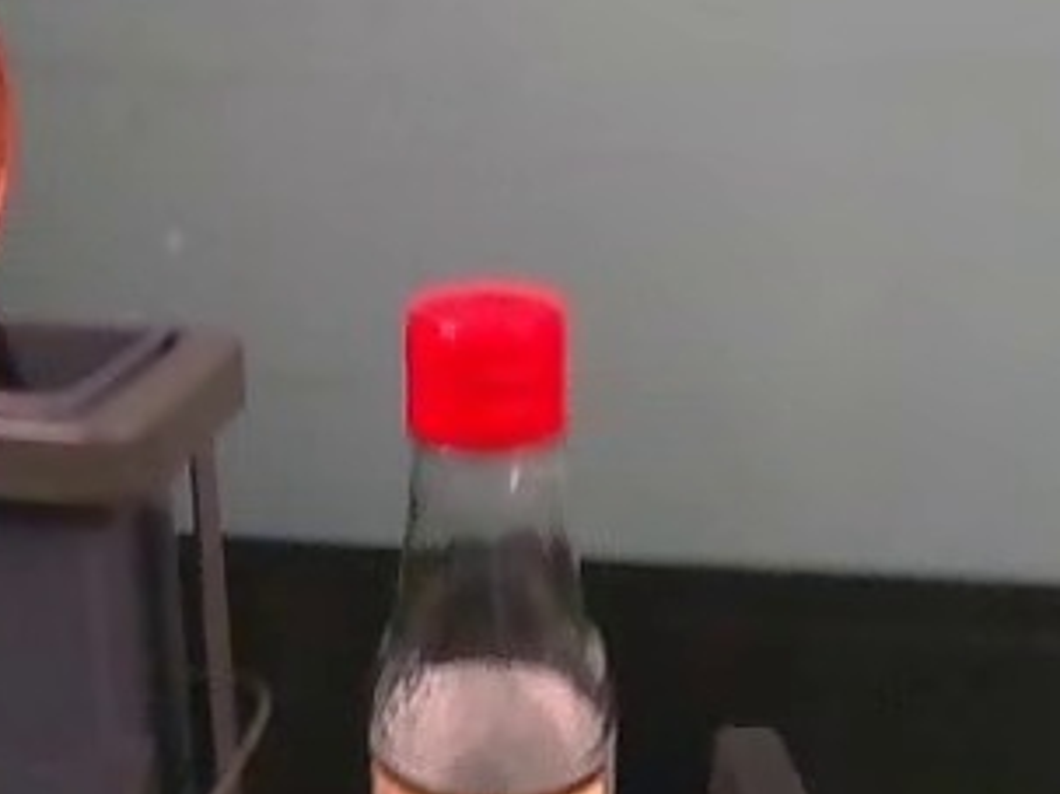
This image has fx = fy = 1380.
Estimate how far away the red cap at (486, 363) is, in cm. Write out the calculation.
True span ~ 2.9 cm
Endpoints: (486, 285), (486, 449)
Span in the image = 449 - 285 = 164 px
Depth = focal length * true span / span in the image = 1380 * 2.9 / 164 = 24.4 cm
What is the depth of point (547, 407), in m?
0.238
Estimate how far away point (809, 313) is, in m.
0.780
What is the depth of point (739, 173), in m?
0.765
